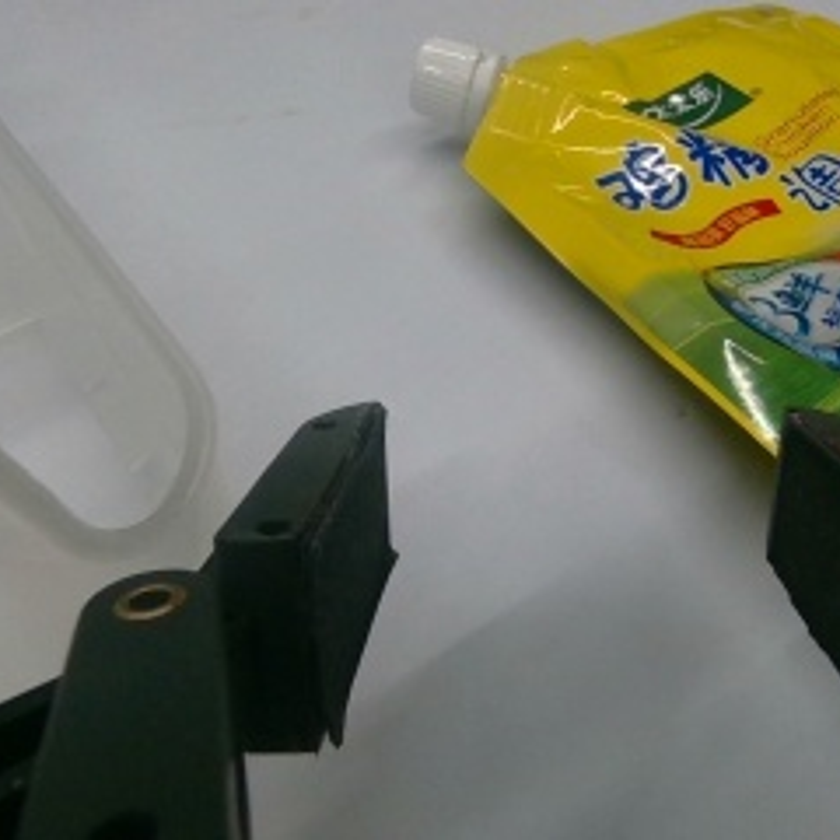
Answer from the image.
Relative to the camera, the cap sits at a depth of 19.2 cm.
The true width of the cap is 2.0 cm.
